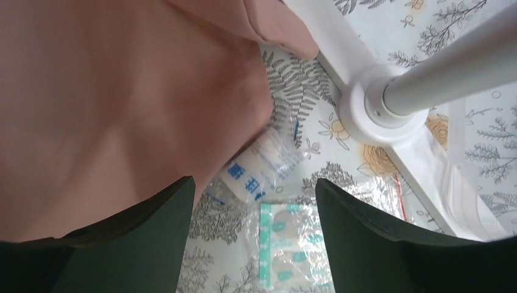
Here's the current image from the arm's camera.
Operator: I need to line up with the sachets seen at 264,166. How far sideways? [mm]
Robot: 5 mm right.
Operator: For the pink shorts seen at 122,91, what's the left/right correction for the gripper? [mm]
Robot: Maybe 103 mm left.
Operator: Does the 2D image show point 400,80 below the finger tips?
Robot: No.
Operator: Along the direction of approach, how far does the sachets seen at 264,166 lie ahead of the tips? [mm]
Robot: About 26 mm along the axis.
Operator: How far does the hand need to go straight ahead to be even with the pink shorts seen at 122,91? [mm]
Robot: 80 mm or so.
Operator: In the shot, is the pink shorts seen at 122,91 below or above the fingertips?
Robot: The pink shorts seen at 122,91 appears above the fingertips in the shot.
